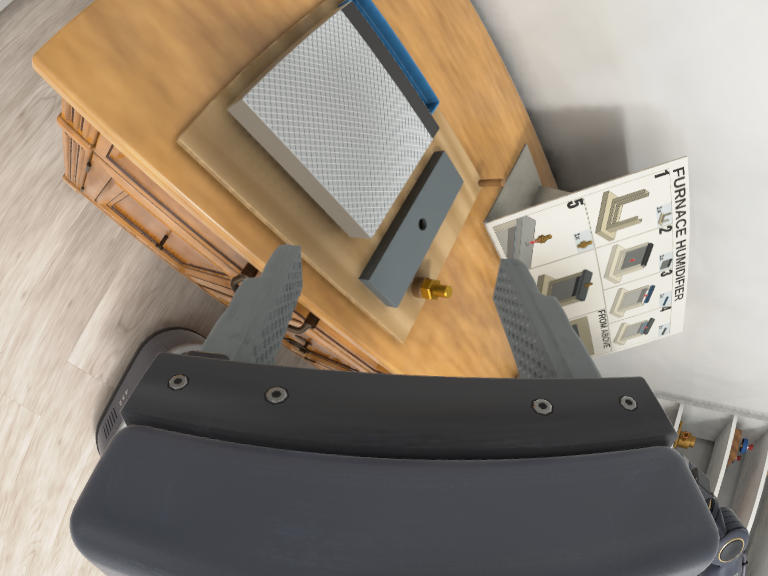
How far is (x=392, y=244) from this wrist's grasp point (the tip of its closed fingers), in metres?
0.216

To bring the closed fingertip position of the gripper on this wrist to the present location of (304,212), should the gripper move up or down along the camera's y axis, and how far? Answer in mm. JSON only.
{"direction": "up", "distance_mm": 56}

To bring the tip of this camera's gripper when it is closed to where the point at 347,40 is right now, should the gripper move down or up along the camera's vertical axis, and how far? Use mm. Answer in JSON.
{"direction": "up", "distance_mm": 189}

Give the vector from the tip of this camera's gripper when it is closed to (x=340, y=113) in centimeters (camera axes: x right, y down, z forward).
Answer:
(-4.0, -12.5, 11.8)

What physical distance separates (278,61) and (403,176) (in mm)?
145

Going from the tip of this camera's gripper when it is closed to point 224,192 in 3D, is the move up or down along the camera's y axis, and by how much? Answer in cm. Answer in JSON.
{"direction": "up", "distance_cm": 6.5}

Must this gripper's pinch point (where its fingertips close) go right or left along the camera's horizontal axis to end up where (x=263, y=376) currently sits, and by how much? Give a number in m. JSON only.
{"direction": "left", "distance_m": 0.030}

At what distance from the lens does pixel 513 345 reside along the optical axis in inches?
5.34

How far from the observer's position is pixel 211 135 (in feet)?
0.834

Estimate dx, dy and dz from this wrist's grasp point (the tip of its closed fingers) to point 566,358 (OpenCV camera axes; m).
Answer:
(0.044, 0.026, -0.061)

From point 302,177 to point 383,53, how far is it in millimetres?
134

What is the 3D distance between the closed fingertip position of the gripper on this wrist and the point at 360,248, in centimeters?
20.9

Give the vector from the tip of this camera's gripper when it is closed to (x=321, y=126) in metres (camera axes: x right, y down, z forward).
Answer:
(-0.052, -0.111, 0.108)

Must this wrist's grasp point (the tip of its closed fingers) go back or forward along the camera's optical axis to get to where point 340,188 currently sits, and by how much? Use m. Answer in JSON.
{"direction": "forward", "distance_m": 0.128}

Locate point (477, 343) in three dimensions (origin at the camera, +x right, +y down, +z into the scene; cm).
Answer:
(13.4, 7.9, 55.7)

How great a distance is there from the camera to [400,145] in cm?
33.0

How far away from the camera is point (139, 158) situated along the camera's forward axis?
0.751ft

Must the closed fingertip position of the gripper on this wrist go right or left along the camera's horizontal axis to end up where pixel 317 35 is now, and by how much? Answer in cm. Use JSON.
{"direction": "left", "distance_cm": 5.6}

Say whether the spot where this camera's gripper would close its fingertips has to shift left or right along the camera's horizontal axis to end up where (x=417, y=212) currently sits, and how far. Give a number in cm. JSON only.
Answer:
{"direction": "right", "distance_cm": 2.7}

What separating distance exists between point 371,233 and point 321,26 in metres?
0.171
